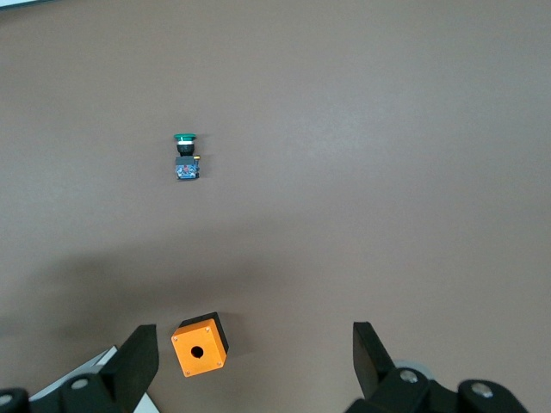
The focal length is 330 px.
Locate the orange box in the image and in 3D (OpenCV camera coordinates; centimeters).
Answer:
(199, 346), at (-13.5, 23.9, 57.2)

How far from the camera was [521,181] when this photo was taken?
1.930 ft

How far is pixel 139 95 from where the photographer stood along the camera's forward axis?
590 mm

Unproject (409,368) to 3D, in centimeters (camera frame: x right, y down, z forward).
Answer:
(4.3, 5.3, 10.9)

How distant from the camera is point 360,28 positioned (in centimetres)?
56.7

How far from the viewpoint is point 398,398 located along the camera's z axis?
0.094 metres

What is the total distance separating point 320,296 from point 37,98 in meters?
0.630

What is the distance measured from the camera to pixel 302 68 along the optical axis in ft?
1.893

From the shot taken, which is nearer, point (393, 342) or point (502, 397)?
point (502, 397)

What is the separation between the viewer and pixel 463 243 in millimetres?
604

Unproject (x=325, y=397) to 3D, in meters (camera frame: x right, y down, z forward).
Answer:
(0.093, 0.369, 0.645)

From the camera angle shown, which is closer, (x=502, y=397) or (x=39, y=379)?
(x=502, y=397)

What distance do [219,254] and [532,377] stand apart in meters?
0.636

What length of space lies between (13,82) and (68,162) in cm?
16.9

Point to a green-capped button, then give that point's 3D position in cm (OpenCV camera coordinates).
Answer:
(184,155), at (-16.1, -9.1, 57.9)

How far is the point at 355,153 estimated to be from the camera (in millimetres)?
592

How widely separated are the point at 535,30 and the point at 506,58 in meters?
0.062

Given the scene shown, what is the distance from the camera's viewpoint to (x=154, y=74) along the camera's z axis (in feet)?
1.919

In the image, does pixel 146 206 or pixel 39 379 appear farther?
pixel 39 379
